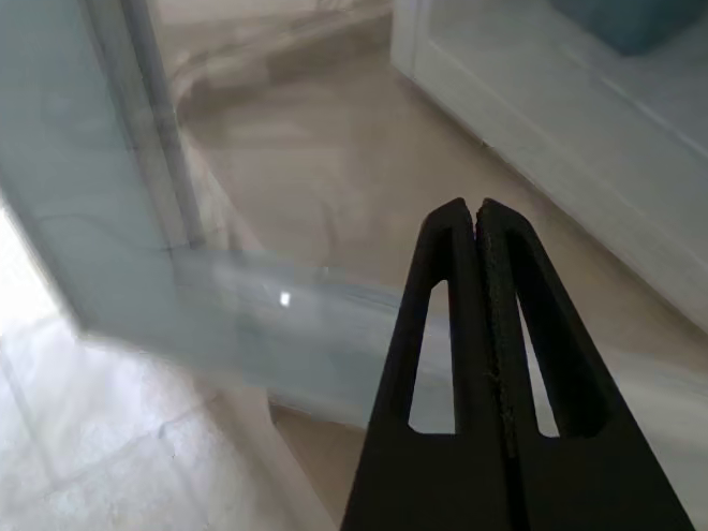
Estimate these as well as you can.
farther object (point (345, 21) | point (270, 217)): point (345, 21)
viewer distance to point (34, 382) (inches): 52
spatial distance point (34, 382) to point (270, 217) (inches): 42
